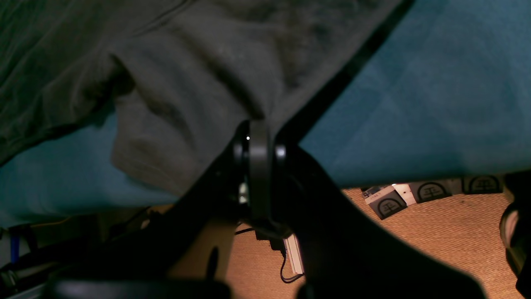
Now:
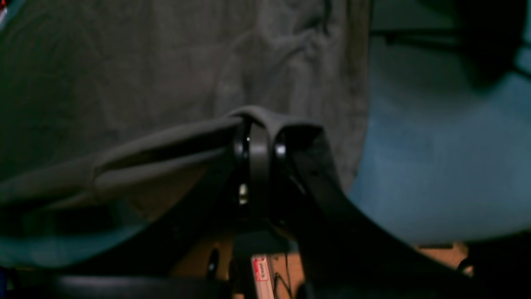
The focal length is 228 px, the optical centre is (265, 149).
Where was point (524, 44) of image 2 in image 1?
out of view
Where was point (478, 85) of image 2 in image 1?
out of view
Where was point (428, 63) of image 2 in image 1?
out of view
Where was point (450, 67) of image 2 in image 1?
out of view
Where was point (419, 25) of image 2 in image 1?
out of view
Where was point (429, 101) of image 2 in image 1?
out of view
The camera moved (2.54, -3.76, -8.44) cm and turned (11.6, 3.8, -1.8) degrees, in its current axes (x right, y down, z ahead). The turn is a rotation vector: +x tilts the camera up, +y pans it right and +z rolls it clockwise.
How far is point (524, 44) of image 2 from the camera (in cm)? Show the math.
In image 1: out of view, so can't triangulate
Estimated depth ≈ 13.4 cm
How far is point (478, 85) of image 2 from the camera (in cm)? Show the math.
In image 1: out of view, so can't triangulate
Estimated depth ≈ 14.0 cm
